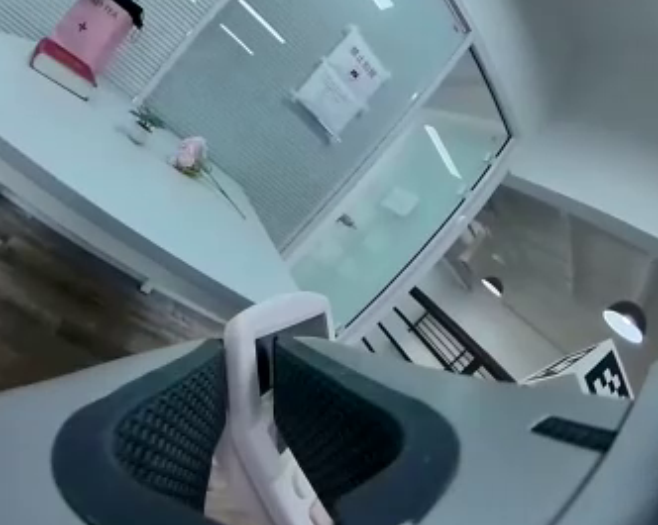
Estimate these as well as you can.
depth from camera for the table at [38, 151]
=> 0.264m
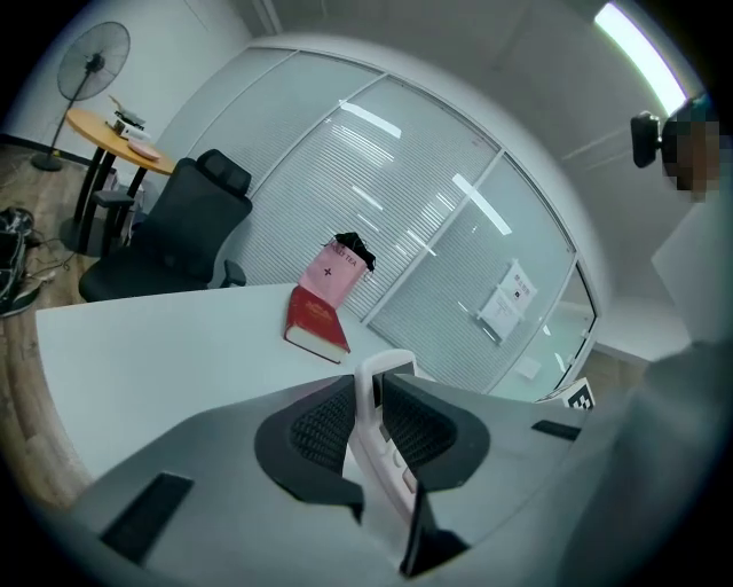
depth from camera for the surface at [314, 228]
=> 1.017m
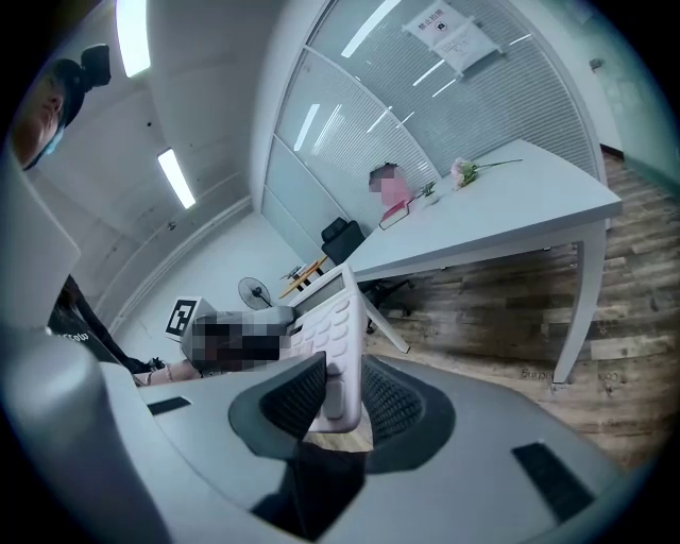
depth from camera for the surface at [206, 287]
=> 3.053m
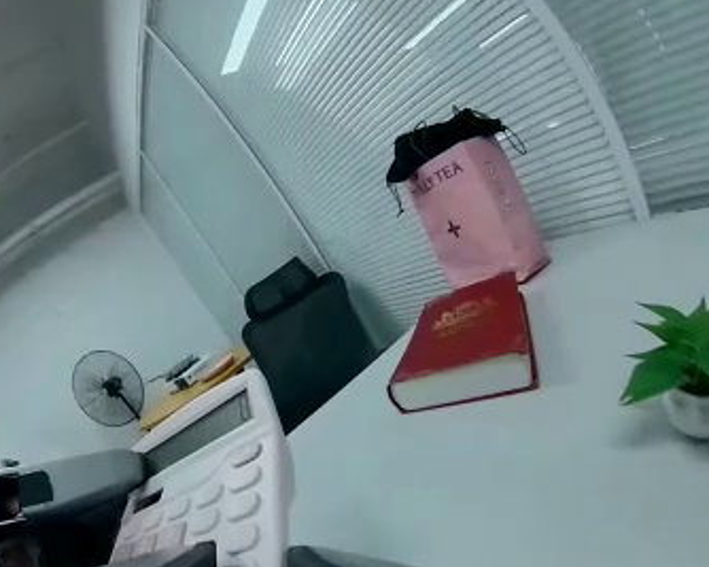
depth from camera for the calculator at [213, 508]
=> 0.092m
